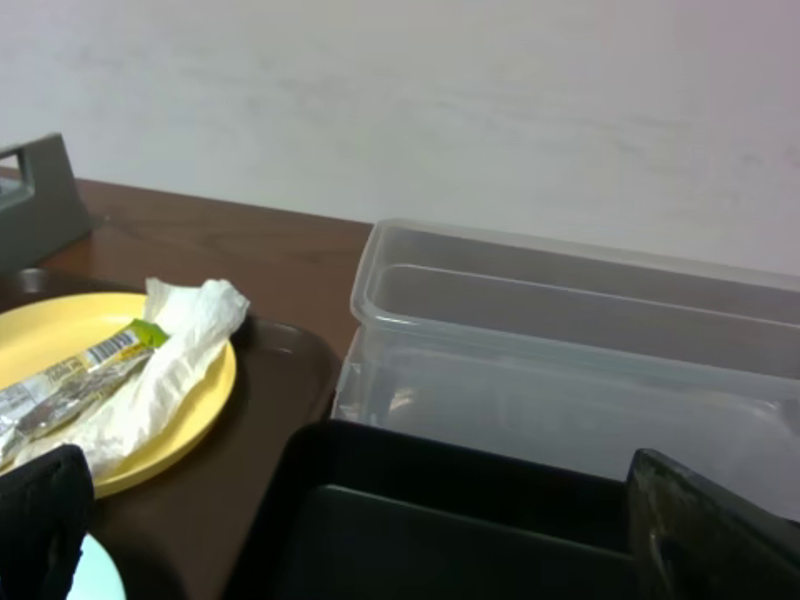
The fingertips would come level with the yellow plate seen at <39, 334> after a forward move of 25.7 centimeters.
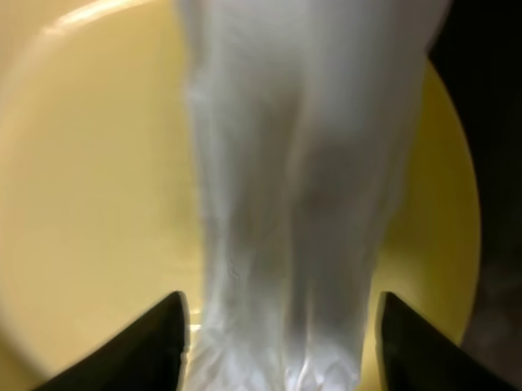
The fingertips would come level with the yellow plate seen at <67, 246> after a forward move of 4.0 centimeters.
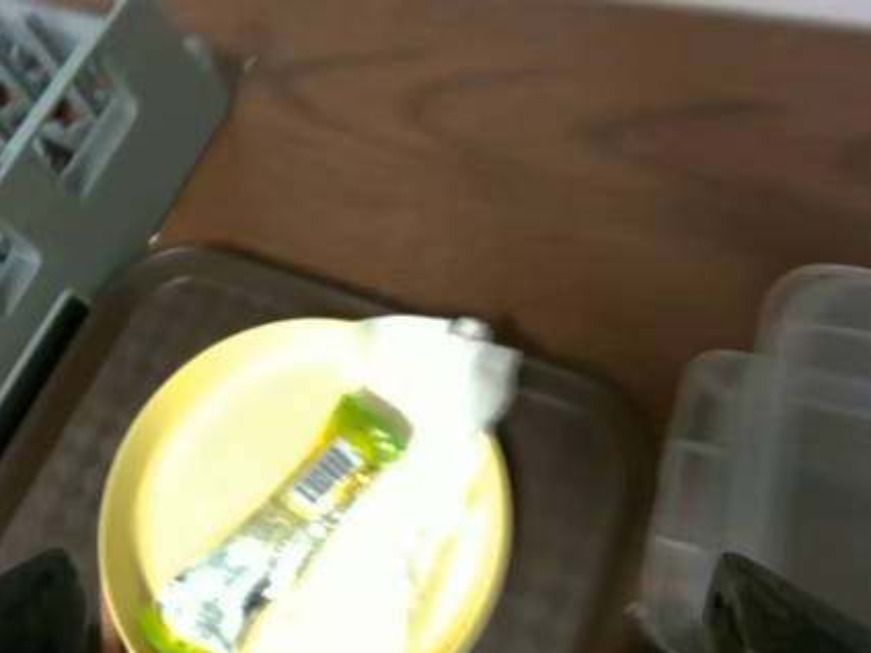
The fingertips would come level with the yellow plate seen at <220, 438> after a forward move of 21.6 centimeters.
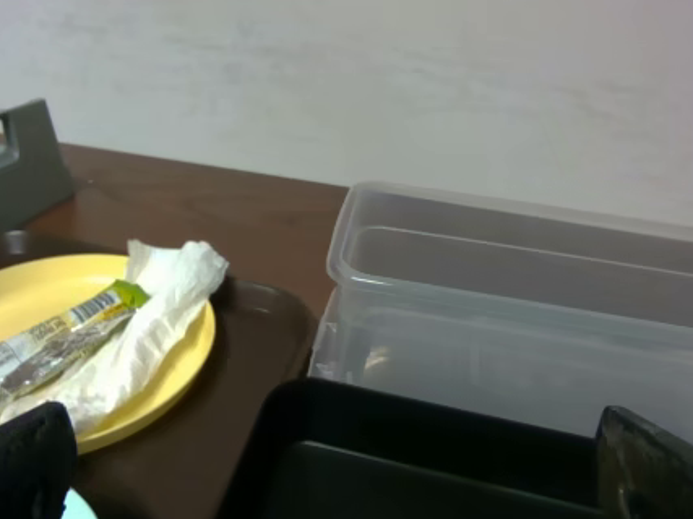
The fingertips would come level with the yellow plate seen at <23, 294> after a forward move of 25.7 centimeters.
